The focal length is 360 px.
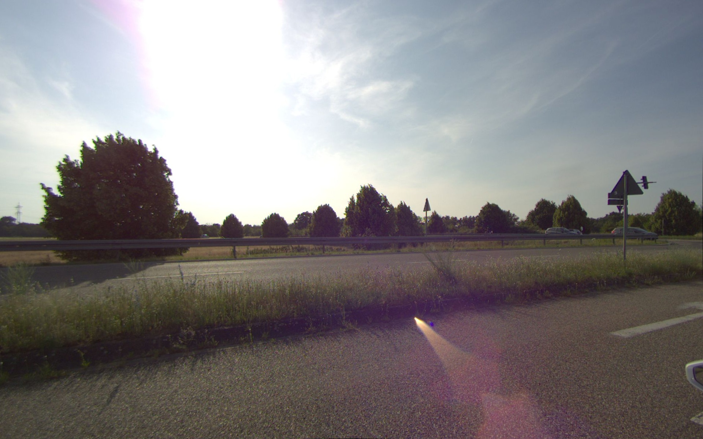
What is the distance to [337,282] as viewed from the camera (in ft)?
19.7

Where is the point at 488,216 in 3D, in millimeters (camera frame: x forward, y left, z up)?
(79032, -29438, 1198)

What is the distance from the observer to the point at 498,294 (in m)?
6.89

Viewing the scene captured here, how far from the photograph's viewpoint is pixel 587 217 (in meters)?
68.5

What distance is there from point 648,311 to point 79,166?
63.6 ft

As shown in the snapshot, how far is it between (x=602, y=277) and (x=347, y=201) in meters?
21.8

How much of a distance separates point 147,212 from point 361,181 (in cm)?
1716

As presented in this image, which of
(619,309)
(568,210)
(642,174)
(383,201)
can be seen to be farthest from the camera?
(568,210)

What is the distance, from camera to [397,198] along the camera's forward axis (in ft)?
135

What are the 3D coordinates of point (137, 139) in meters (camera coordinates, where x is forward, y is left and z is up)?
(16.70, 10.06, 3.69)

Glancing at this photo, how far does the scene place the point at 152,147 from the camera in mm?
17184

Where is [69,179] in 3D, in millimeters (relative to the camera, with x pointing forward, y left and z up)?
(15441, 12209, 1780)

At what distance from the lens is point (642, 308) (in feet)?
20.8

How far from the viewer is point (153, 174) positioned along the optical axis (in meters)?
16.2

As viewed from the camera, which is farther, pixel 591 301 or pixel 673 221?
pixel 673 221

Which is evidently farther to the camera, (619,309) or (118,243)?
(118,243)

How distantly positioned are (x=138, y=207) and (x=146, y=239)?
365 cm

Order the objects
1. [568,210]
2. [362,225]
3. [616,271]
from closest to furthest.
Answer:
1. [616,271]
2. [362,225]
3. [568,210]

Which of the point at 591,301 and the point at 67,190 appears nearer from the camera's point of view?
the point at 591,301

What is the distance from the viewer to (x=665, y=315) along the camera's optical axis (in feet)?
19.0

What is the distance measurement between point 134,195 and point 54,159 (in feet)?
11.5

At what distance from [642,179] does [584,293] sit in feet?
143

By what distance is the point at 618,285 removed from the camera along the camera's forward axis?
27.9 feet
